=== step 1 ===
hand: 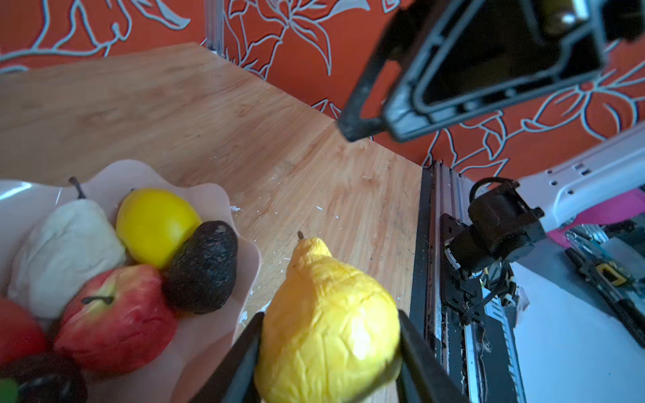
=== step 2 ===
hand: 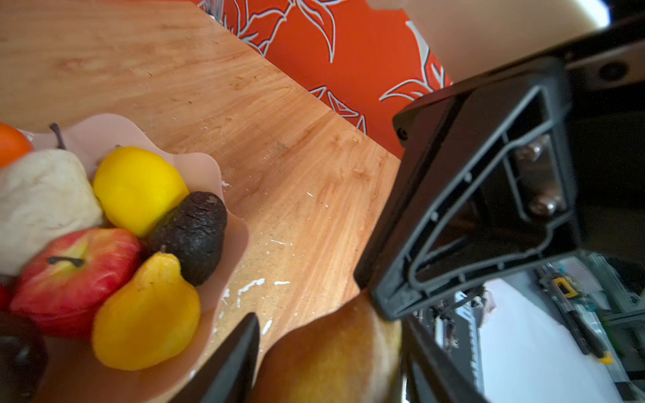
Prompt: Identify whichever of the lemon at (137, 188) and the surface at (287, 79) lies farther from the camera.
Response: The surface at (287, 79) sits farther back.

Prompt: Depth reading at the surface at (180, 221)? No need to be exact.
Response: About 17 cm.

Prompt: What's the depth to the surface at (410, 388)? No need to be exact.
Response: I'd estimate 8 cm.

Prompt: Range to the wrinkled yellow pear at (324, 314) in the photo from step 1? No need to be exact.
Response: 7 cm.

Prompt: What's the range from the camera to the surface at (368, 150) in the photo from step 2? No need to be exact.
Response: Estimated at 56 cm.

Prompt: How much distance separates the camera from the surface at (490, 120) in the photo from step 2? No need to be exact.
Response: 7 cm, roughly.

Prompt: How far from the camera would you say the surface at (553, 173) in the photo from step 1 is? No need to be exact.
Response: About 29 cm from the camera.

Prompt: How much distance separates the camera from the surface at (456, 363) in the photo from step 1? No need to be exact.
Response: Maybe 30 cm.

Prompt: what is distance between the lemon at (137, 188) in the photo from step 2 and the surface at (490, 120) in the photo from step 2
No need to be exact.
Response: Around 25 cm.

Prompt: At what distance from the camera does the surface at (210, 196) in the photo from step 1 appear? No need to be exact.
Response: I'd estimate 26 cm.

